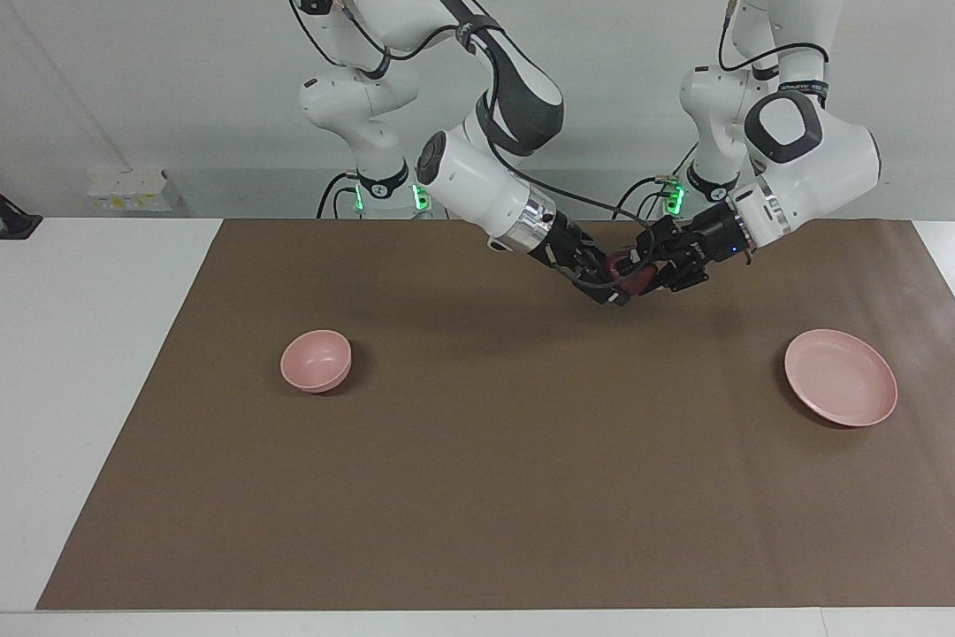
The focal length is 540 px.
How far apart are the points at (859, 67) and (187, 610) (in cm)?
206.7
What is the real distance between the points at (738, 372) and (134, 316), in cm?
117.0
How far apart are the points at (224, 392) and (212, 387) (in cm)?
2.6
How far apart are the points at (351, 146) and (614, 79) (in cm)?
85.7
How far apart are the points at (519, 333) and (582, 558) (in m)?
0.421
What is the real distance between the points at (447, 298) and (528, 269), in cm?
18.1
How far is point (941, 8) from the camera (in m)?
1.497
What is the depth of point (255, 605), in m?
0.773
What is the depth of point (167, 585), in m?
0.788
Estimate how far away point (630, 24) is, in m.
1.523
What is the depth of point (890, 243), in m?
1.212
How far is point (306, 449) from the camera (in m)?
0.907
